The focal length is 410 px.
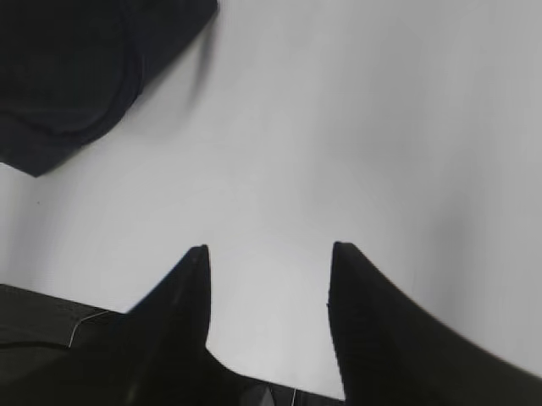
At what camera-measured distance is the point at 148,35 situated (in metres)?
0.336

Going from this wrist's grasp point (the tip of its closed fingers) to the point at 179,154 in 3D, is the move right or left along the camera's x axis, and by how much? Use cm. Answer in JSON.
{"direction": "left", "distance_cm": 8.4}

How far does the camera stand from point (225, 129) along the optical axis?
0.379 m

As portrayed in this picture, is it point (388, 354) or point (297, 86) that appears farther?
point (297, 86)

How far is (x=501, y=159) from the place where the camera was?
340 millimetres

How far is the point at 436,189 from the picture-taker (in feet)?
1.129

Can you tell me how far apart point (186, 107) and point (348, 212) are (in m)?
0.177

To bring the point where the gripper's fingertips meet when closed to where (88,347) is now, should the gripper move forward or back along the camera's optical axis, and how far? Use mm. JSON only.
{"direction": "back", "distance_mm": 49}

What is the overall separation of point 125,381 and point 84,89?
33.7 cm

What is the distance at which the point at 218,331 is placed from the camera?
351mm

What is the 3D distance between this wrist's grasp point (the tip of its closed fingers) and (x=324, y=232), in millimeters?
236

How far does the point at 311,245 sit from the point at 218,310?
0.096 meters

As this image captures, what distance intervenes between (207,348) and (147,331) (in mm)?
296

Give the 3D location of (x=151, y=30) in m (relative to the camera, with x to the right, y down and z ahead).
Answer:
(-0.098, -0.127, 0.335)

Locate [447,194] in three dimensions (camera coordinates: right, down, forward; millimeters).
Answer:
(143, 5, 342)

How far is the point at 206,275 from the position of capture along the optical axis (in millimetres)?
111

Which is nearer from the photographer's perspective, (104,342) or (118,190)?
(104,342)

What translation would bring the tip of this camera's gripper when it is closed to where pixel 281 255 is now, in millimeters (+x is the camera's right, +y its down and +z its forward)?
(9, 33, 233)

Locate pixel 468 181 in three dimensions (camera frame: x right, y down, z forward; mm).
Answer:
(160, -5, 342)

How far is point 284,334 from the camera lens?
0.343 meters

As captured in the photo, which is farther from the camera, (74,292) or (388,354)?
(74,292)

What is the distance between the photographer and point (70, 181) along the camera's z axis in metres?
0.392

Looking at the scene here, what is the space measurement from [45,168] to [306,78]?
0.259 m

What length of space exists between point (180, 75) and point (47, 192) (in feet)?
0.549

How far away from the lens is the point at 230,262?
0.359m
